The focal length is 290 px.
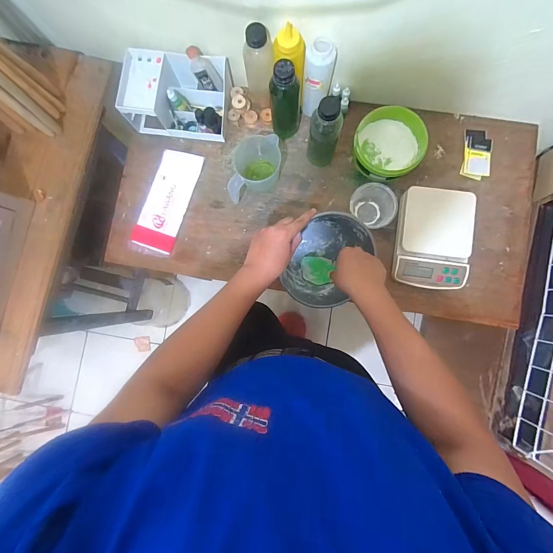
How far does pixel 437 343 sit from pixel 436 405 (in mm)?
803

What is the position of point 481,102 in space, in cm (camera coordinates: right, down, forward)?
(47.9, -40.8, 67.6)

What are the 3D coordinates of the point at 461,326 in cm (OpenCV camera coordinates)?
(61.2, 16.4, 95.6)

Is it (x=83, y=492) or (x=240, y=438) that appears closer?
(x=83, y=492)

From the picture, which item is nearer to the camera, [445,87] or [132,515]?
[132,515]

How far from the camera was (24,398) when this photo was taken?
4.705 feet

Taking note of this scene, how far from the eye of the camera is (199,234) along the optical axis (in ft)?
2.343

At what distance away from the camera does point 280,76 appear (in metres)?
0.544

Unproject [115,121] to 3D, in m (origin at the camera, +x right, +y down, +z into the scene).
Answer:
(-0.413, -0.397, 0.741)

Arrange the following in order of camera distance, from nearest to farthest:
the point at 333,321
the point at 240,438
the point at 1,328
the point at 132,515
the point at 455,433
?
the point at 132,515 < the point at 240,438 < the point at 455,433 < the point at 1,328 < the point at 333,321

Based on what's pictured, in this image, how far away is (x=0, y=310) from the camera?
61.1cm

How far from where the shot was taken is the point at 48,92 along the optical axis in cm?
63.1

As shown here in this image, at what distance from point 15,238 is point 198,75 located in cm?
53.4

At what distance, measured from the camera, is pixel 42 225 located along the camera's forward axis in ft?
2.096

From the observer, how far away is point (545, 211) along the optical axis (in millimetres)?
735

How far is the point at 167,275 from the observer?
4.566 feet

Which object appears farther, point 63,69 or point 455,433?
point 63,69

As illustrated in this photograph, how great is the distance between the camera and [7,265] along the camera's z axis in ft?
1.997

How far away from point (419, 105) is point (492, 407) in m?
0.784

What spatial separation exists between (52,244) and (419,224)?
813 millimetres

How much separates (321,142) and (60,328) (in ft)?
2.512

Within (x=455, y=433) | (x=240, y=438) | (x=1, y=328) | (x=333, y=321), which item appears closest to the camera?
(x=240, y=438)

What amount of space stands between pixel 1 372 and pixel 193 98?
0.759 meters
